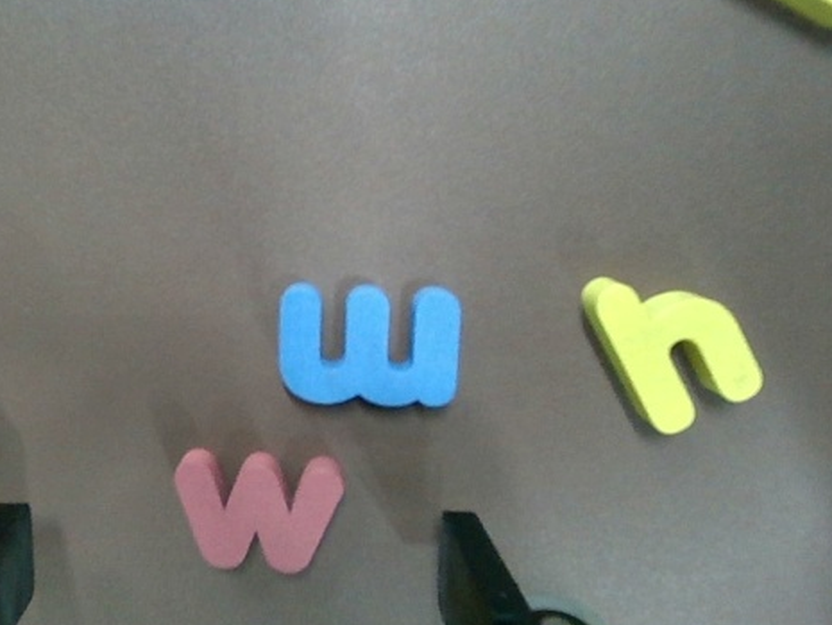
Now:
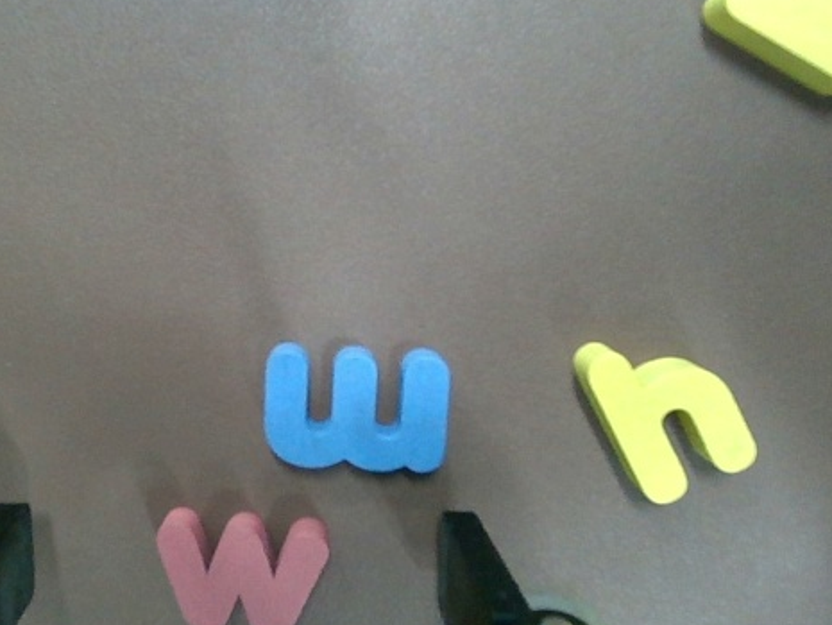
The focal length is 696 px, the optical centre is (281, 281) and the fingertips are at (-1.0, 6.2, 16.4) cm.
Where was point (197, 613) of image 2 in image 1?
[215, 550]
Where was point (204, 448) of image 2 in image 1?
[220, 388]
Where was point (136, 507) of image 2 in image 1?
[153, 447]
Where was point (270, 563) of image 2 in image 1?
[286, 501]
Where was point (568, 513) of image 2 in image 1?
[577, 446]
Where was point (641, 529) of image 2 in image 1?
[649, 461]
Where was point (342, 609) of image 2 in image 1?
[357, 546]
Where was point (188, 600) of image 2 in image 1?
[206, 538]
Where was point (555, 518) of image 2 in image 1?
[564, 452]
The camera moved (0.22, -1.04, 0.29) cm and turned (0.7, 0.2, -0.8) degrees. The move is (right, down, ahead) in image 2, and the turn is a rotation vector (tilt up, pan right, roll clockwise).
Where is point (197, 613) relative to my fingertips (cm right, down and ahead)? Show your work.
Match in image 1: (215, 550)
Lens distortion: small
Corrected for the turn = (215, 550) rotated by (-0.7, -0.2, 0.8) degrees = (208, 559)
Parallax in y = 559 - 613 = -54 px
Pixels from centre = 559 - 281 = 278 px
Depth = (focal length · move down - pixels from centre · move ahead) / parallax = (696 · (-1.04) - 278 · 0.29) / (-54) = (-723.84 - 80.62) / (-54) = -804.46 / (-54) = 14.9 cm
Right of the camera = (x - centre x) · depth / focal length = (197 - 281) · 14.9 / 696 = -1.8 cm
Down from the camera = (y - centre y) · depth / focal length = (613 - 281) · 14.9 / 696 = 7.1 cm
Offset = (right, down, depth) - fingertips = (-1.8, 7.1, 14.9) - (-1.0, 6.2, 16.4) = (-0.8, 0.9, -1.5) cm
Between the fingers? yes
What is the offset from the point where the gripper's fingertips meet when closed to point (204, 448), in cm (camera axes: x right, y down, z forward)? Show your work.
Match in image 1: (220, 388)
Lens distortion: small
Corrected for the turn = (220, 388) rotated by (-0.7, -0.2, 0.8) degrees = (216, 396)
Parallax in y = 396 - 448 = -52 px
Pixels from centre = 396 - 281 = 115 px
Depth = (focal length · move down - pixels from centre · move ahead) / parallax = (696 · (-1.04) - 115 · 0.29) / (-52) = (-723.84 - 33.35) / (-52) = -757.19 / (-52) = 14.6 cm
Right of the camera = (x - centre x) · depth / focal length = (204 - 281) · 14.6 / 696 = -1.6 cm
Down from the camera = (y - centre y) · depth / focal length = (448 - 281) · 14.6 / 696 = 3.5 cm
Offset = (right, down, depth) - fingertips = (-1.6, 3.5, 14.6) - (-1.0, 6.2, 16.4) = (-0.6, -2.7, -1.8) cm
Between the fingers? no
